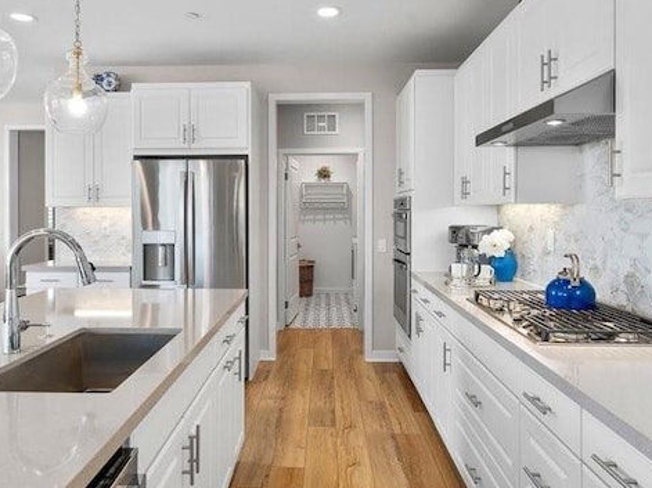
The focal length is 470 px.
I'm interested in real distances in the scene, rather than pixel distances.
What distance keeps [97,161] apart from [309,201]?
392cm

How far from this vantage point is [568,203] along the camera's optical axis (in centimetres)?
244

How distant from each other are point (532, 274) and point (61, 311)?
2.60 metres

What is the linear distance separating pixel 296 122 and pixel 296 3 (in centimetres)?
228

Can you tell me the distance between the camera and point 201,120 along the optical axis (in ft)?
12.1

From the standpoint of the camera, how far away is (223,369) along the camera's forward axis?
6.71ft

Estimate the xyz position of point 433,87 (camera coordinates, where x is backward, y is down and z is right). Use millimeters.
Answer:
(-3391, -1152, 788)

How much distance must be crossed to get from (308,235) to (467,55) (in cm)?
432

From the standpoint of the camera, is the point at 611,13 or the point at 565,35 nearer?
the point at 611,13

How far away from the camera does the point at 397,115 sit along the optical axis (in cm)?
408

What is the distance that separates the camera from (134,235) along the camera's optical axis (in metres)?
3.69

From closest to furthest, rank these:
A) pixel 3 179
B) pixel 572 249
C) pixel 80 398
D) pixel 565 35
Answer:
pixel 80 398
pixel 565 35
pixel 572 249
pixel 3 179

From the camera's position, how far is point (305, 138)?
5.20 m

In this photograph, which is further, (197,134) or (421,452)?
(197,134)

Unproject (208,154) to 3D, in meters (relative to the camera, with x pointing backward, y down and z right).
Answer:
(-3.75, -0.74, -0.97)

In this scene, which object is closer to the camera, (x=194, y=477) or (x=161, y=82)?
(x=194, y=477)

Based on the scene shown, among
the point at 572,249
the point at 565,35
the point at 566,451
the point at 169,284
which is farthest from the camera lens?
the point at 169,284

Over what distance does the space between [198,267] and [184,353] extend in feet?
7.70

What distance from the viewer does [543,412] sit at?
1.45m

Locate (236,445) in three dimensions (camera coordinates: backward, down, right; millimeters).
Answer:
(-2401, 1006, -455)

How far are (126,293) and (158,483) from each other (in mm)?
1420

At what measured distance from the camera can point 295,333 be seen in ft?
17.5

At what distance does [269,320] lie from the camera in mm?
4329
